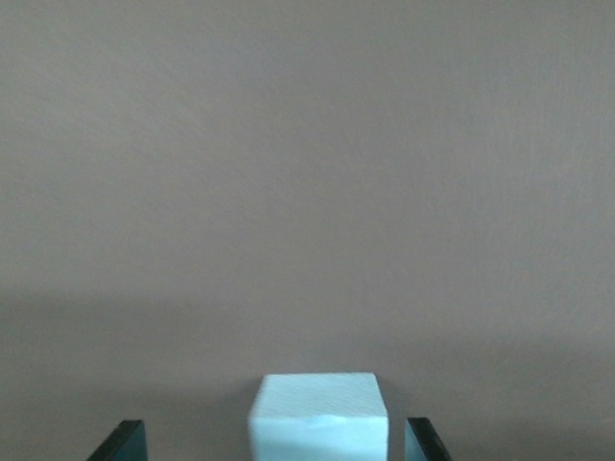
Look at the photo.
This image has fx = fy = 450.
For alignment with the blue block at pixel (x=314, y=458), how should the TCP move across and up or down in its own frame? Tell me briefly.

Go 0.6 inches right and 0.8 inches down.

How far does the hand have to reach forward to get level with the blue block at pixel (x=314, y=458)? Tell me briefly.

Approx. 1.3 inches.

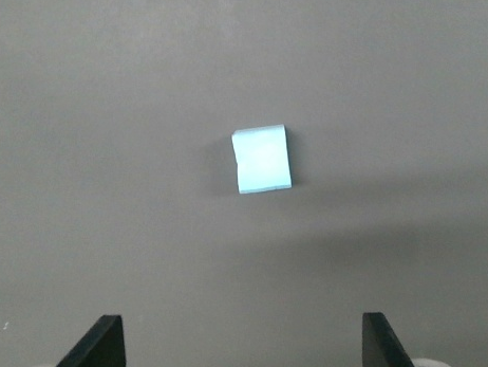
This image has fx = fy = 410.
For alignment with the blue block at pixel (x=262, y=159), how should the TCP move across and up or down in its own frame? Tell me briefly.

Go 0.0 inches right and 2.6 inches up.

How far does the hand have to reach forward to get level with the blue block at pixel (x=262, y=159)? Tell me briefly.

Approx. 11.4 inches.

